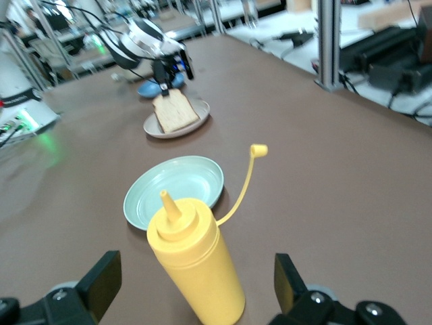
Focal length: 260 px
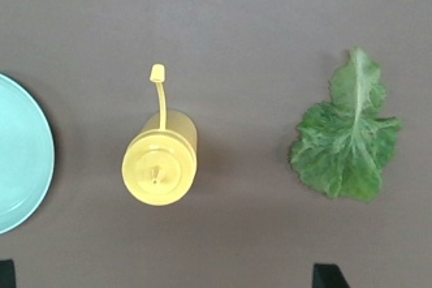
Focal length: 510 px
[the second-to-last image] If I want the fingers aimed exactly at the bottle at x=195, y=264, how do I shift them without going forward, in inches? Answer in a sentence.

To center the bottle at x=195, y=264 on the tool axis, the gripper moves 0.3 inches to the left and 1.3 inches down.

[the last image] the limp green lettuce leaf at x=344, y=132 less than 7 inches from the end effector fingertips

No.

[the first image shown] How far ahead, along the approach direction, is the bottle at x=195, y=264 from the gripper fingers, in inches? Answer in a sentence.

Along where the gripper points, the separation between its tips and the bottle at x=195, y=264 is 2.1 inches.

